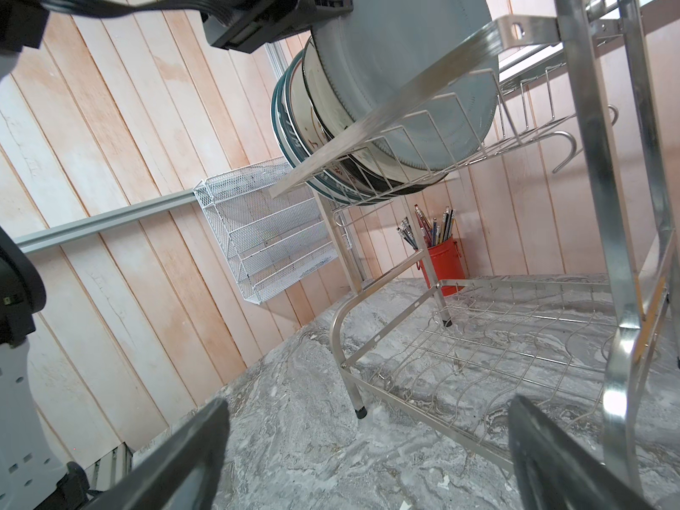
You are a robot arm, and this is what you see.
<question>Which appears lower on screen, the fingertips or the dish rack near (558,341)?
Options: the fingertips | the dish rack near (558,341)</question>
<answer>the fingertips</answer>
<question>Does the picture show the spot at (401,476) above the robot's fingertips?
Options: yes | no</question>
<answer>no</answer>
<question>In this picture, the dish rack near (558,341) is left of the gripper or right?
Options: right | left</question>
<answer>right</answer>
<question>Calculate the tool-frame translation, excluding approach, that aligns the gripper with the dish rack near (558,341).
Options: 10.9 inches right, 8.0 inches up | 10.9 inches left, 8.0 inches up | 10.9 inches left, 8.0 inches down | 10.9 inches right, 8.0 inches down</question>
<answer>10.9 inches right, 8.0 inches down</answer>
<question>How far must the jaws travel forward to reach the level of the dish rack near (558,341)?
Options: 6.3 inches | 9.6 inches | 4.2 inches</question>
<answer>9.6 inches</answer>
